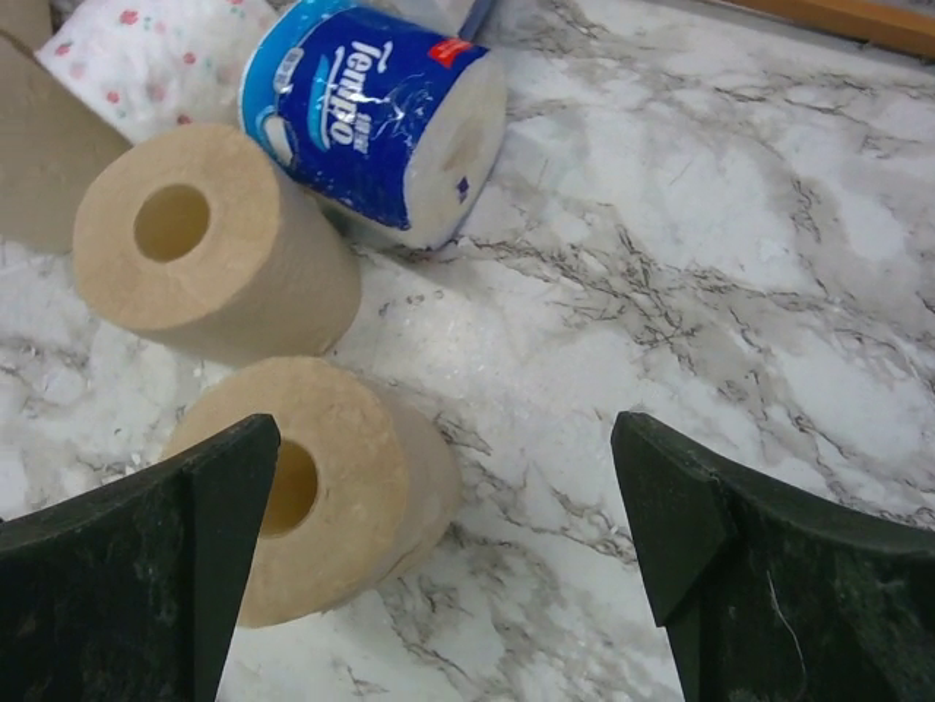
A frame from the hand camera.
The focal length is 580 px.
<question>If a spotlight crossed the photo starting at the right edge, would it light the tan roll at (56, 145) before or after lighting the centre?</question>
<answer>After</answer>
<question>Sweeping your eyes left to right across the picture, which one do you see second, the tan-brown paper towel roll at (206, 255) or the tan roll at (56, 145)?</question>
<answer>The tan-brown paper towel roll</answer>
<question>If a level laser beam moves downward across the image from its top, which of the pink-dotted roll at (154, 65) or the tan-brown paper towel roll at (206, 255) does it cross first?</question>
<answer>The pink-dotted roll</answer>
